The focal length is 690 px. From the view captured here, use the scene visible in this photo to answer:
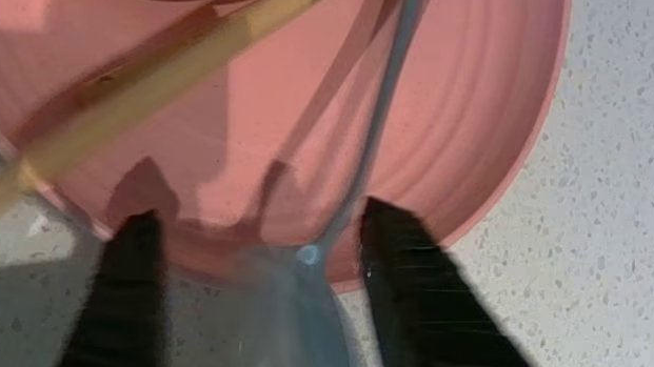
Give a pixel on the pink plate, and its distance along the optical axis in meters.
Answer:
(268, 113), 0.211 meters

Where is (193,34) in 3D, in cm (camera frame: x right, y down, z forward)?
(-3.7, -4.0, 18.8)

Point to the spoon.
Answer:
[320, 344]

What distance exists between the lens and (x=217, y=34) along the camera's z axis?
17.6cm

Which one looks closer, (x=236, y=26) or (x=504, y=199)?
(x=236, y=26)

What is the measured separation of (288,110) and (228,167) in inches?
1.15

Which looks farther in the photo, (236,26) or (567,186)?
(567,186)

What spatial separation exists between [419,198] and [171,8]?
9.5cm

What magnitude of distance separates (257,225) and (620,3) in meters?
0.21

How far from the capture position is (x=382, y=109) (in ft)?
0.75

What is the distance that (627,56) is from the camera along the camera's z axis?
327 millimetres

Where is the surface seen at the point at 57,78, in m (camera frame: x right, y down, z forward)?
(-0.069, -0.027, 0.168)

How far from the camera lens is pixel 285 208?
0.675 feet

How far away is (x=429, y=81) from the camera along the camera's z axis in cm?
24.2

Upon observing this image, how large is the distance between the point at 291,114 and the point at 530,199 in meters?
0.12

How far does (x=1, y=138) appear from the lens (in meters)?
0.14

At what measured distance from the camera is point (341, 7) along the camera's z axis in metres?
0.23

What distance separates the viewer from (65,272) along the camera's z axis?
0.578 feet

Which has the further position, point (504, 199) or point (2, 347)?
point (504, 199)
